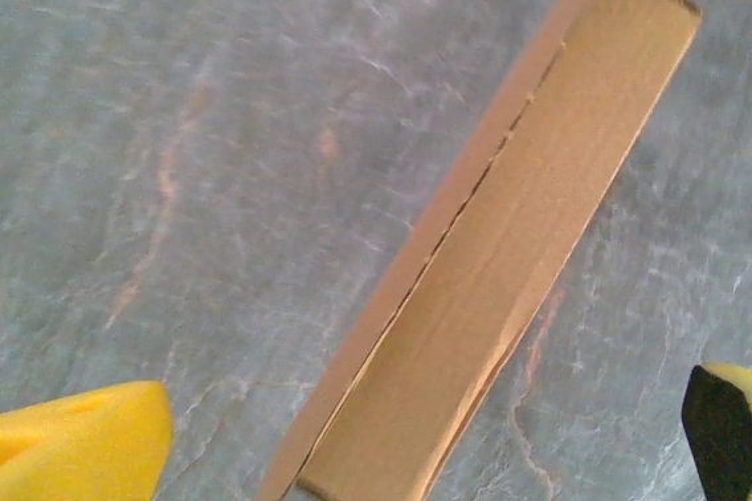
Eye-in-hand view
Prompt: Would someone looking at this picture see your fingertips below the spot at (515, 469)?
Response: No.

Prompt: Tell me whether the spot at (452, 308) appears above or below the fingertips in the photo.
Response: Above.

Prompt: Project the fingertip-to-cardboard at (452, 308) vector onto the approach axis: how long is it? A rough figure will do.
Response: Roughly 63 mm.

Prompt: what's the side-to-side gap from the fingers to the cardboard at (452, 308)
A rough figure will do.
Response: 9 mm right.

